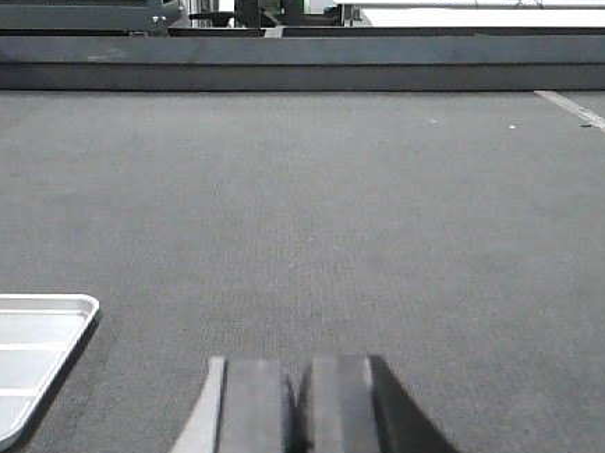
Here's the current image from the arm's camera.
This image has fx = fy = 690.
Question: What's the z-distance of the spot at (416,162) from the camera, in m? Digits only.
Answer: 0.717

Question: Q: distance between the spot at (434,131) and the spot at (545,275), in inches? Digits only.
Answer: 14.5

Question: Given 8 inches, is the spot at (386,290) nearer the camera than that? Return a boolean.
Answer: false

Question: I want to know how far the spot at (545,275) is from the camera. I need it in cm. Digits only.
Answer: 48.6

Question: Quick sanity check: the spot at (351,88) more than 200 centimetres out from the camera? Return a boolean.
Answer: false

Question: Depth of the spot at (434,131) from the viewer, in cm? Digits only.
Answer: 82.4

